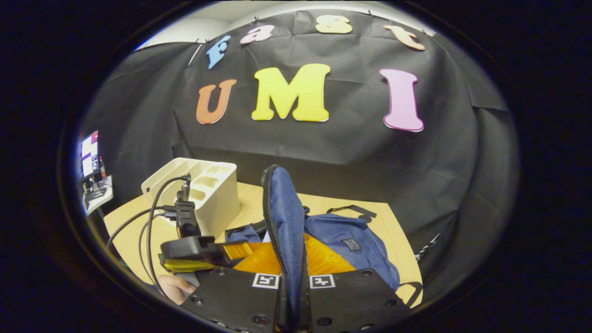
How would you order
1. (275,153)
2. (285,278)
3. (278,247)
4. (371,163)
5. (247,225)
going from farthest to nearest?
(275,153)
(371,163)
(247,225)
(278,247)
(285,278)

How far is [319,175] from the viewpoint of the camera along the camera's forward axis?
60.6 cm

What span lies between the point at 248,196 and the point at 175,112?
0.89m

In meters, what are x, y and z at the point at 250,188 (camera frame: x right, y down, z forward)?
(-0.204, 0.043, 0.696)

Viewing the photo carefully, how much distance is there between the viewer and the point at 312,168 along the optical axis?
1.978 feet

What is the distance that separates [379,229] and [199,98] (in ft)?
3.80

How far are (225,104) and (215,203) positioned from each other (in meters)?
0.59

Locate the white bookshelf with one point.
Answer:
(208, 189)

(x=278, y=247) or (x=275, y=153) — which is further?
(x=275, y=153)

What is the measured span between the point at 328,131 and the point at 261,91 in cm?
35.1

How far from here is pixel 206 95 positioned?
64.1 cm

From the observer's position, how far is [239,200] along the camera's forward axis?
59.0 centimetres

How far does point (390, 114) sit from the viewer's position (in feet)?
1.36

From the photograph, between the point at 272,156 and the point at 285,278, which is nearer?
the point at 285,278

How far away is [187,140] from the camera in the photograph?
30.03 inches

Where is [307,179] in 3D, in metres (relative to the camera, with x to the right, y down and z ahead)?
(0.057, -0.006, 0.629)

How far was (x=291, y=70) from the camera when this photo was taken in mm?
473

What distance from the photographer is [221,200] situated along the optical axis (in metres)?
0.38
